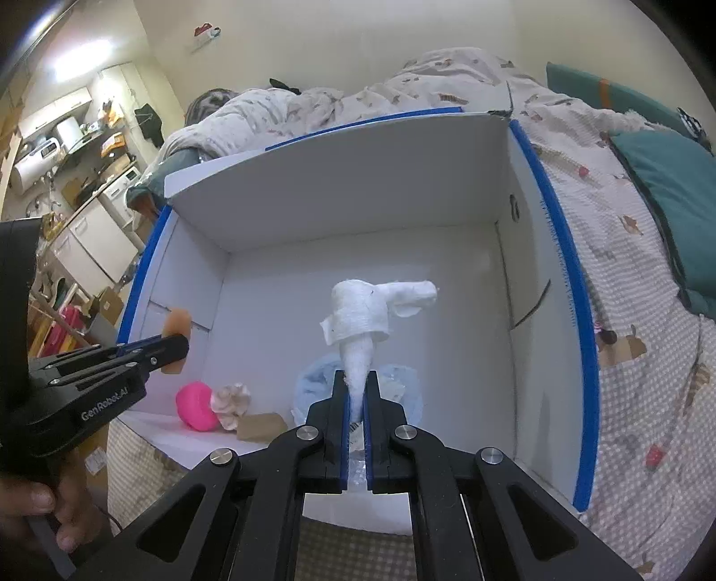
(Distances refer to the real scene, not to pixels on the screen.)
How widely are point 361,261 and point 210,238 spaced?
0.195 m

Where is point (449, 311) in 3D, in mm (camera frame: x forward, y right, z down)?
(221, 78, 2)

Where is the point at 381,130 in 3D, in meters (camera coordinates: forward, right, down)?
(0.164, 0.018, -0.126)

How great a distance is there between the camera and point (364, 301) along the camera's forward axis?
0.402 ft

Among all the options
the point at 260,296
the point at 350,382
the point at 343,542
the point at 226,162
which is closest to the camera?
the point at 350,382

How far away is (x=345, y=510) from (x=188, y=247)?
0.300 m

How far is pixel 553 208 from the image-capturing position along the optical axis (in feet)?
0.339

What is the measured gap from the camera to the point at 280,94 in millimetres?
956

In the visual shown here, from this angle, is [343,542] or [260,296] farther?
[260,296]

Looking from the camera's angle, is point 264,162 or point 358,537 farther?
point 264,162

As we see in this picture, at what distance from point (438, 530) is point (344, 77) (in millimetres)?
1640

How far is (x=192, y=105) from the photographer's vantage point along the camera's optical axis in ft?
2.328

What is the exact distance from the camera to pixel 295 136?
2.402ft

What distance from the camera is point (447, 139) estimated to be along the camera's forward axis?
162 millimetres

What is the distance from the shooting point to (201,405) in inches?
7.94

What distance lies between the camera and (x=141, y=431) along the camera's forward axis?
5.43 inches

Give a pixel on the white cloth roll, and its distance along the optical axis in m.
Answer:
(362, 313), 0.119 m

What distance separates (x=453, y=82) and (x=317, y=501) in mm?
1200

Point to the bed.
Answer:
(626, 277)
